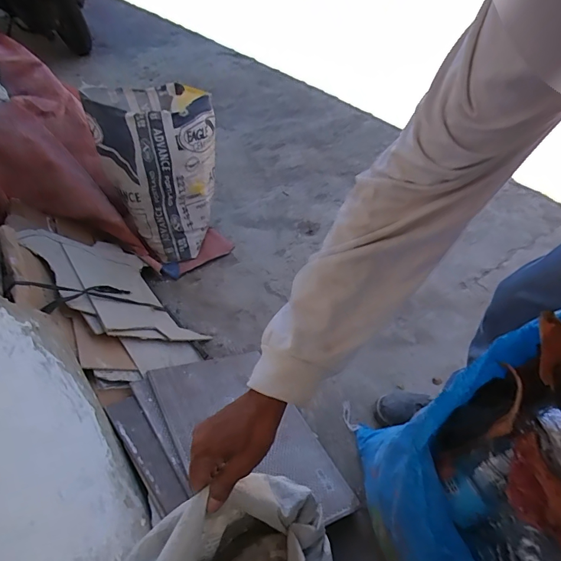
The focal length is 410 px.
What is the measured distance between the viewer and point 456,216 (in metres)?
0.340

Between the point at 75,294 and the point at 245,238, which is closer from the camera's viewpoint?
the point at 75,294

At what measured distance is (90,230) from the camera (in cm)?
130.0

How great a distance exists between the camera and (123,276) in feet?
3.708

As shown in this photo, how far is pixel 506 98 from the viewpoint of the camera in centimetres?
25.1

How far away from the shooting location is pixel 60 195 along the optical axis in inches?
47.83

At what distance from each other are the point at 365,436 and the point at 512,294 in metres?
0.477

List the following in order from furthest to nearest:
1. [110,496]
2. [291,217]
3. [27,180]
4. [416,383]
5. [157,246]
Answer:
1. [291,217]
2. [157,246]
3. [27,180]
4. [416,383]
5. [110,496]

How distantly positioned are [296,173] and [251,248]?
1.760ft

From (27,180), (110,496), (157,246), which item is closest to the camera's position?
(110,496)

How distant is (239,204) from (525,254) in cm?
101.0

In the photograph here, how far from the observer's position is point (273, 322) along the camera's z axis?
1.348 ft

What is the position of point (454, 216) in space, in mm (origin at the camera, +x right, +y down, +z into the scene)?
(141, -51, 339)

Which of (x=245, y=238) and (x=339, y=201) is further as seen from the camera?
(x=339, y=201)

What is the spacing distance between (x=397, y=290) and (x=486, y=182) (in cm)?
11.1

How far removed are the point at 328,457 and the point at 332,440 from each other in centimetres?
5.2

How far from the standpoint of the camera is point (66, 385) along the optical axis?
0.732 m

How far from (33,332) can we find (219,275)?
634 millimetres

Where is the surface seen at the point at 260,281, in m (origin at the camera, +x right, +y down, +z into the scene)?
(-0.063, 0.007, 1.274)

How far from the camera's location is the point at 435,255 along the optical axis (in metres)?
0.364

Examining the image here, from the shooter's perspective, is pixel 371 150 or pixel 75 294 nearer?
pixel 75 294

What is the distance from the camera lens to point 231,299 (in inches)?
48.28

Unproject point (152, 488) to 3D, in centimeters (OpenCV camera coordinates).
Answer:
(-22.8, 36.9, 68.6)
